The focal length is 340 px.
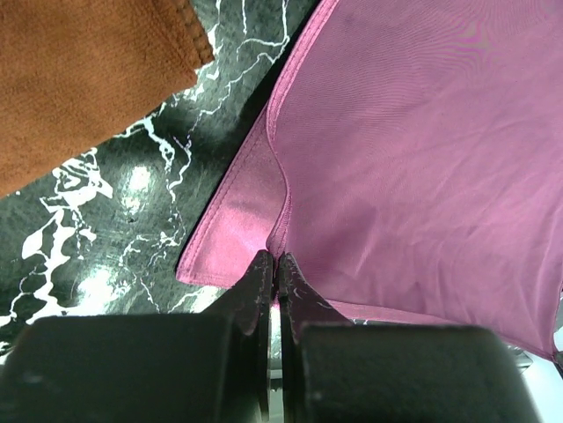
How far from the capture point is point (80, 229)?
0.528 ft

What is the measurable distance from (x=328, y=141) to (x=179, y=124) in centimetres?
8.1

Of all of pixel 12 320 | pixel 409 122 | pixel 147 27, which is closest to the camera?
pixel 147 27

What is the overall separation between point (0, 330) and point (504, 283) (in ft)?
1.32

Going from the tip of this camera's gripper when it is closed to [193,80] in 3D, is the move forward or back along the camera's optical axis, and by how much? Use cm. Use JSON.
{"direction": "back", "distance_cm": 2.6}

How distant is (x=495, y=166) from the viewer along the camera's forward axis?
10.24 inches

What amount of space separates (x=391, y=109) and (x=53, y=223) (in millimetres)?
183

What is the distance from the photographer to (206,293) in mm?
217

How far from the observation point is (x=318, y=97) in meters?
0.17

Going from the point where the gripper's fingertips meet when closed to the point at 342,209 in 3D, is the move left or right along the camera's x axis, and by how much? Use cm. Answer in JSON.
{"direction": "right", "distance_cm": 4.0}

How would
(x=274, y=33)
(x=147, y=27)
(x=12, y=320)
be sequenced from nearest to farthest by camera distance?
(x=147, y=27) < (x=274, y=33) < (x=12, y=320)

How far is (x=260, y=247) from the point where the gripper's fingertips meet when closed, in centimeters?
5.9

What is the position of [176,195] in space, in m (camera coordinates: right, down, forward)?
(-0.053, -0.010, 0.172)

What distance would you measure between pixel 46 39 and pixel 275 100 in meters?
0.09

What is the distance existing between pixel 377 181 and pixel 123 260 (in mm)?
158

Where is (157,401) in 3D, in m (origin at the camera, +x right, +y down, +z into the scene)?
(-0.011, 0.016, 0.029)

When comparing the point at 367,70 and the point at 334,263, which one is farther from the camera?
the point at 334,263

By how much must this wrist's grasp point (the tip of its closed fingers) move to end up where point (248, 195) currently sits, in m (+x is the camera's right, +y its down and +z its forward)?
(-0.017, -0.030, 0.037)

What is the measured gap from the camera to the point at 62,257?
165mm

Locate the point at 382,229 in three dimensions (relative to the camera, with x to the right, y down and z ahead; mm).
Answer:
(71, 11, 246)

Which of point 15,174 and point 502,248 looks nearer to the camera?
point 15,174

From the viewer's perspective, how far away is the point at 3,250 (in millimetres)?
151

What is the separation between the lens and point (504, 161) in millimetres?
261

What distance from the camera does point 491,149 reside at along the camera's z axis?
0.25 metres

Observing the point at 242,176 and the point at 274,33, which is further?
the point at 242,176

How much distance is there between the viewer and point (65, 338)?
32 mm

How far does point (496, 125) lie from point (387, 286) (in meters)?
0.14
